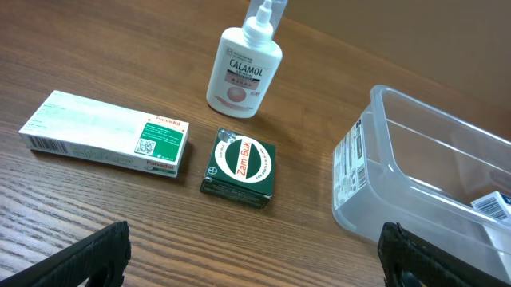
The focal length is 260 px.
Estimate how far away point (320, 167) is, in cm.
30.7
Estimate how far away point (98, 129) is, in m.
0.211
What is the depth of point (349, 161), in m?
0.257
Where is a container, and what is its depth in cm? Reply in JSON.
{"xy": [419, 163], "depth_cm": 32.5}
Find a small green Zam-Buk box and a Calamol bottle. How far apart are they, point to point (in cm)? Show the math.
Small green Zam-Buk box: at (240, 170), depth ≈ 23.3 cm
Calamol bottle: at (249, 54), depth ≈ 24.3 cm
Difference in the image plane ≈ 10.8 cm
Depth difference = 24.3 - 23.3 = 1.0 cm
Straight-line distance = √(difference in the image plane² + depth difference²) = √(10.8² + 1.0²) = 10.8 cm
